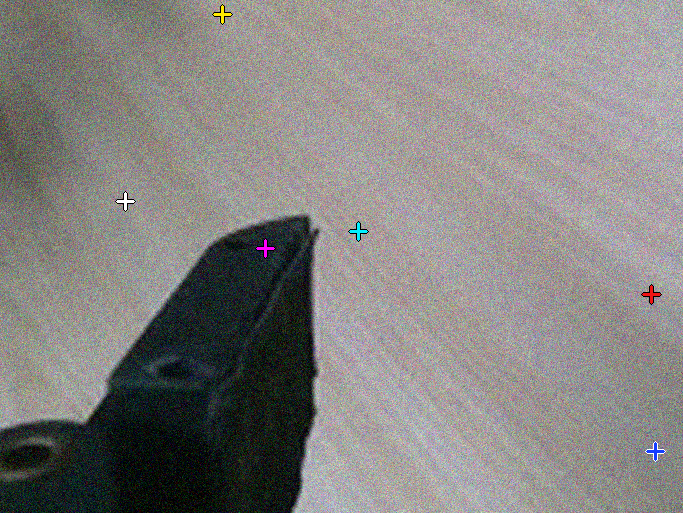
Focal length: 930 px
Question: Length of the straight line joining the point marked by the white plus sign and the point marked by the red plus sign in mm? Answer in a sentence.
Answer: Between the point marked by the white plus sign and the point marked by the red plus sign, the distance is 155 mm.

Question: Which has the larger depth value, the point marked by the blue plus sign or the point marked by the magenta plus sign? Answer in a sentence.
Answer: Between the point marked by the blue plus sign and the point marked by the magenta plus sign, the object deeper in the scene is the point marked by the blue plus sign.

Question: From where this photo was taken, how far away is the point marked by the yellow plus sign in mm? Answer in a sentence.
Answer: The point marked by the yellow plus sign is at a depth of 293 mm.

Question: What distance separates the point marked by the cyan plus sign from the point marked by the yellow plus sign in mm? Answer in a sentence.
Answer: The distance separating the point marked by the cyan plus sign and the point marked by the yellow plus sign is roughly 108 mm.

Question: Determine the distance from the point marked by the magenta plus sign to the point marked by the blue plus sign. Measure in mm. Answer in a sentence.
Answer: The straight-line distance between the point marked by the magenta plus sign and the point marked by the blue plus sign is 97 mm.

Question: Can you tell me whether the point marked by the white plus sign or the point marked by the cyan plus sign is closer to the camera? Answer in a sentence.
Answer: Of the point marked by the cyan plus sign and the point marked by the white plus sign, the one nearer the lens is the point marked by the cyan plus sign.

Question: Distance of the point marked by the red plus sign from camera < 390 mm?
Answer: Yes.

